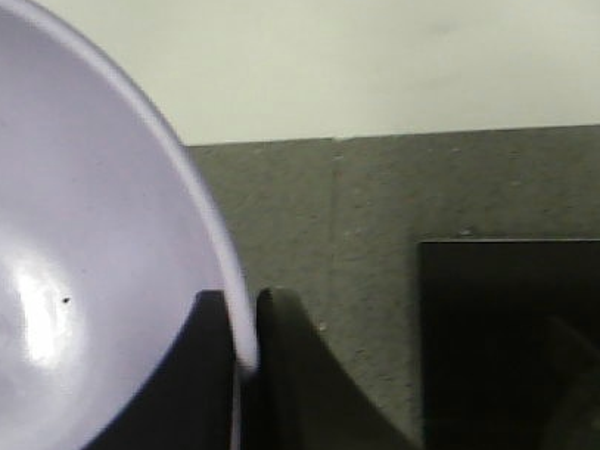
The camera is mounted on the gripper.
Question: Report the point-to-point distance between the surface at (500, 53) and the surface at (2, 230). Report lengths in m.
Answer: Approximately 0.422 m.

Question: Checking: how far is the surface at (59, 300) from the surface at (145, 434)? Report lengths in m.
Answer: Approximately 0.085 m.

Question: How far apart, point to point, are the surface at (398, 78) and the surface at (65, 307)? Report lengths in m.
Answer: Approximately 0.419 m.

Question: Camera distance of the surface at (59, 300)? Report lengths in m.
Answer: Approximately 0.155 m.

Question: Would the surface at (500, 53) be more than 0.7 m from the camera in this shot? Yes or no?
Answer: No.

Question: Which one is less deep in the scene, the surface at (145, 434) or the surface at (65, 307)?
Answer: The surface at (145, 434).

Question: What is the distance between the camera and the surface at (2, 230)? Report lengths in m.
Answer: Approximately 0.154 m.

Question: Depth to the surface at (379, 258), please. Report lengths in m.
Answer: Approximately 0.520 m.

